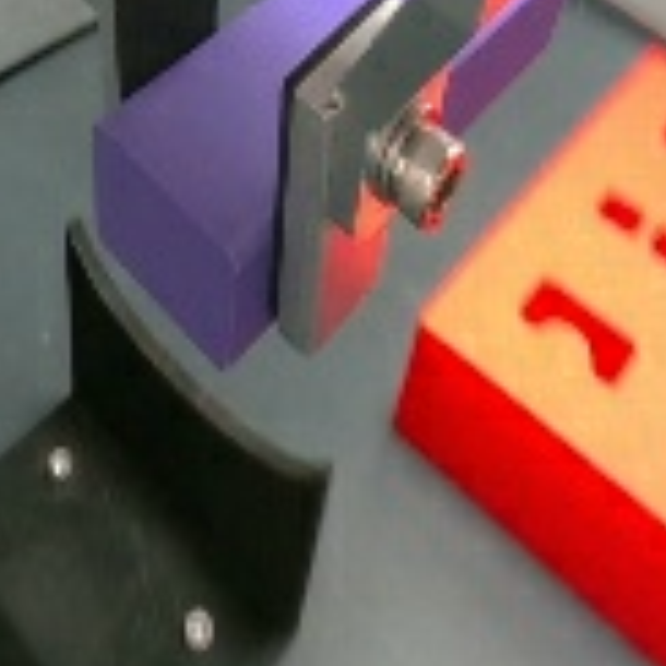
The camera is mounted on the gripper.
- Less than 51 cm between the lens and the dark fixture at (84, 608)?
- yes
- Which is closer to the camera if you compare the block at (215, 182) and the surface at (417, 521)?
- the block at (215, 182)
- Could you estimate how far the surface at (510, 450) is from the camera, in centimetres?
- 33.8 cm
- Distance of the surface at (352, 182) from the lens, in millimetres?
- 128 mm
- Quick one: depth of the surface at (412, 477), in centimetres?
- 36.3 cm
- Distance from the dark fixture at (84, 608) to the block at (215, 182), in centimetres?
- 18.9 cm
